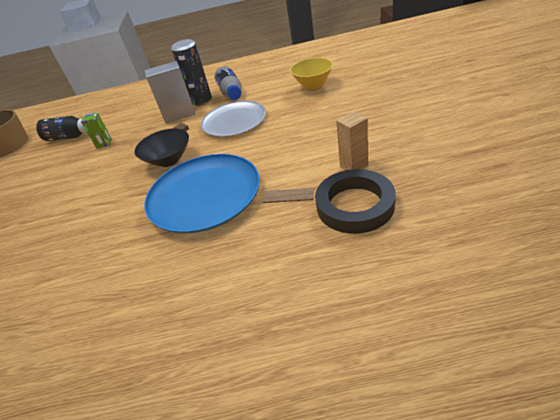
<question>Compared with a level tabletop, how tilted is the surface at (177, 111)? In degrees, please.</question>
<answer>About 90°</answer>
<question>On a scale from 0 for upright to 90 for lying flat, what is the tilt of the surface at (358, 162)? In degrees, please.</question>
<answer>About 0°</answer>
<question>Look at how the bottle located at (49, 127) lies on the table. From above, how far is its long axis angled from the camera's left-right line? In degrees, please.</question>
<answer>About 4°</answer>
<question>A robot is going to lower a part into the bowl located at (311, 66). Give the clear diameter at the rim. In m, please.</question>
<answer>About 0.09 m</answer>
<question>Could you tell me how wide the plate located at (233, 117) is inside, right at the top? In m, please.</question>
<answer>About 0.13 m</answer>
